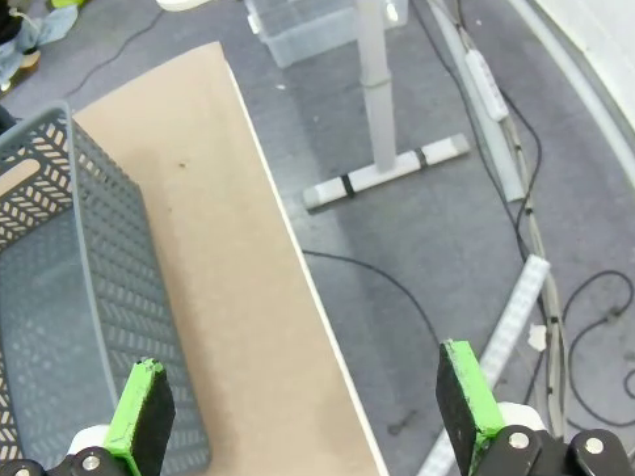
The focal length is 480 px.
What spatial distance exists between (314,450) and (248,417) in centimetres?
5.6

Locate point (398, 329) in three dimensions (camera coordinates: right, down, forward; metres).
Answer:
(0.212, 0.240, 1.230)

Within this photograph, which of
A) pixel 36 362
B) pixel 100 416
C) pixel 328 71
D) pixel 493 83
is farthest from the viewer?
pixel 328 71

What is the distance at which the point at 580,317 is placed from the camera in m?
1.14

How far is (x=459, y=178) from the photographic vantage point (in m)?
1.34

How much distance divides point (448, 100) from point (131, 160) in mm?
1205

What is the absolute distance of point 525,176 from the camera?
1.29m

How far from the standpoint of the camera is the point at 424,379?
1.17 metres

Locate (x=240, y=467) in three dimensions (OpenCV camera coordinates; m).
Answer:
(-0.058, 0.174, 0.330)

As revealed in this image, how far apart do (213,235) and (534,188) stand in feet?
3.74

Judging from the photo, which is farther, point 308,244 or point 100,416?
point 308,244

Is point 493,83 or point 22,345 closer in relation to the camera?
point 22,345

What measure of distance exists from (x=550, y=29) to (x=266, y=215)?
1.49 metres

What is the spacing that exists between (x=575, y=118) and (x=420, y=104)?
0.50 m

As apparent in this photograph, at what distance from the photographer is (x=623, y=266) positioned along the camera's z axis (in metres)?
1.15

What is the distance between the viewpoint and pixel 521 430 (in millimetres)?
87

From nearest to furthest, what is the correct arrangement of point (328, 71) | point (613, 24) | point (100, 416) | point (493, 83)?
point (100, 416), point (613, 24), point (493, 83), point (328, 71)

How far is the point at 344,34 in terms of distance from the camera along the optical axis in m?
1.53

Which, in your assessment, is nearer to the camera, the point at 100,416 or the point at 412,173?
the point at 100,416

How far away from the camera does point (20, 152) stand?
0.35 meters

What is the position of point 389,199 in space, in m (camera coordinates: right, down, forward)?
(0.204, -0.109, 1.354)

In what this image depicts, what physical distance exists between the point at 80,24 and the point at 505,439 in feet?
7.98

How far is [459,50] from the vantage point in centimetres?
147.2
